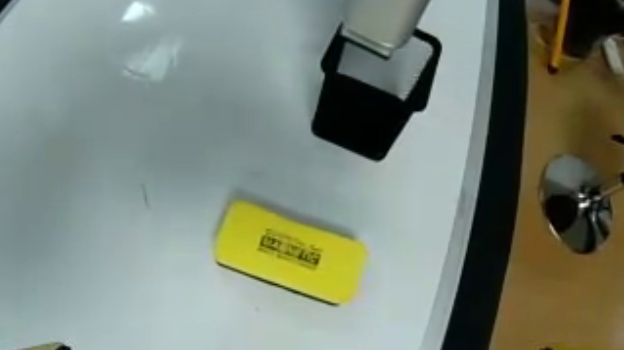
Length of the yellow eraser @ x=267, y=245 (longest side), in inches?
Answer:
I'd put the yellow eraser @ x=267, y=245 at 4.3 in.
